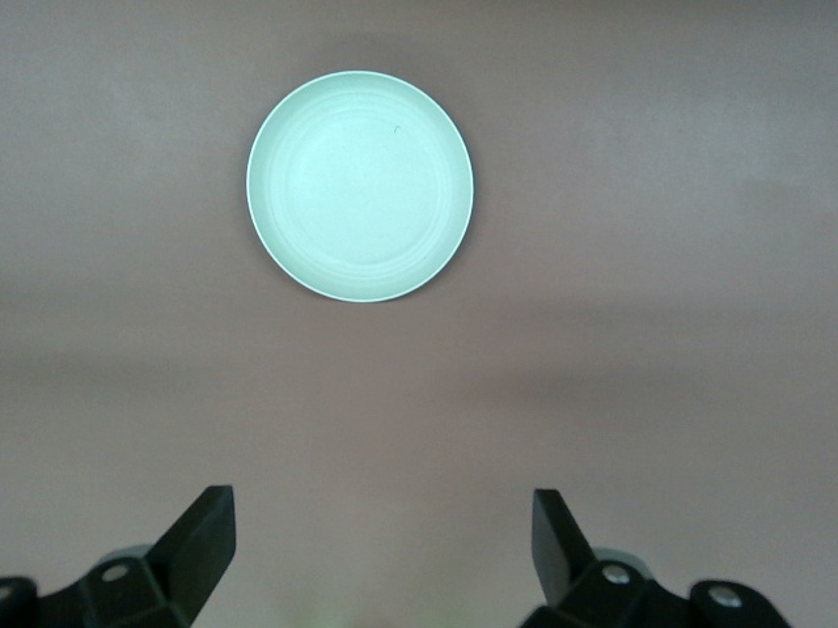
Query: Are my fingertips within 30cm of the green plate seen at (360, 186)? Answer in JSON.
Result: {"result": false}
